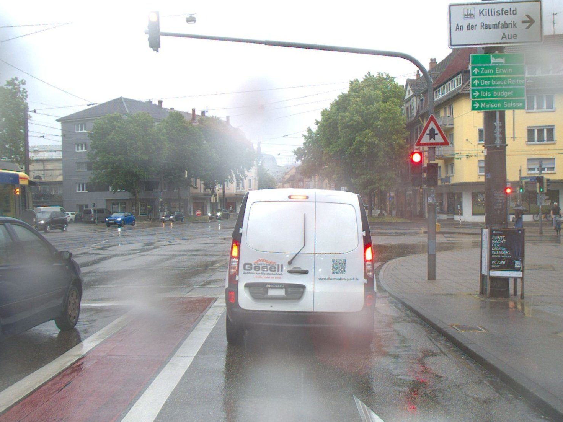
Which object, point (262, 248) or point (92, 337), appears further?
point (92, 337)

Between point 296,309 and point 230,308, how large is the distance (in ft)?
2.38

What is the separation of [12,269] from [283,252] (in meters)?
2.82

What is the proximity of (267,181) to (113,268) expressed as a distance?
11.2m

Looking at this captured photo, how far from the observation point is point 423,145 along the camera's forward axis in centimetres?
1469

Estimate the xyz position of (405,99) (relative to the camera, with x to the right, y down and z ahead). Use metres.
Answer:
(2.42, -2.06, 11.94)

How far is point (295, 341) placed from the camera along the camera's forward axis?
673 cm

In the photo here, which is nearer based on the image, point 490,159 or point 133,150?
point 490,159

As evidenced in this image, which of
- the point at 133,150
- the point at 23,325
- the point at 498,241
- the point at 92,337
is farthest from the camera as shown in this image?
the point at 133,150

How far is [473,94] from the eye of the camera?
1123 centimetres

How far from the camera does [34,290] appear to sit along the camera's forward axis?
6.76 meters

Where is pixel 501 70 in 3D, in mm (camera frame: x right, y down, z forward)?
(4096, -2488, 11342)

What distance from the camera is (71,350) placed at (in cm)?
805

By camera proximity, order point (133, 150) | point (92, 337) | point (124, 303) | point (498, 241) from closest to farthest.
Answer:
point (92, 337) → point (124, 303) → point (498, 241) → point (133, 150)

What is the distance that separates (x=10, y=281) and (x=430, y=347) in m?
4.40

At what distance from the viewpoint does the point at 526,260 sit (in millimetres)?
11407

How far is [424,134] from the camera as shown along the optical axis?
48.2 feet

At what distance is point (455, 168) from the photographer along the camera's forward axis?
11721 millimetres

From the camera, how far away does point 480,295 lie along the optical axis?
1147 centimetres

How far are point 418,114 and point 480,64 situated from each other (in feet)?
4.67

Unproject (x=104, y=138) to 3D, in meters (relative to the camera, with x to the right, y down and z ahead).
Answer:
(-22.48, -8.80, 79.56)

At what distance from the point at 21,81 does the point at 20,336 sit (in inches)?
3118

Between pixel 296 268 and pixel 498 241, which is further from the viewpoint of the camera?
pixel 498 241
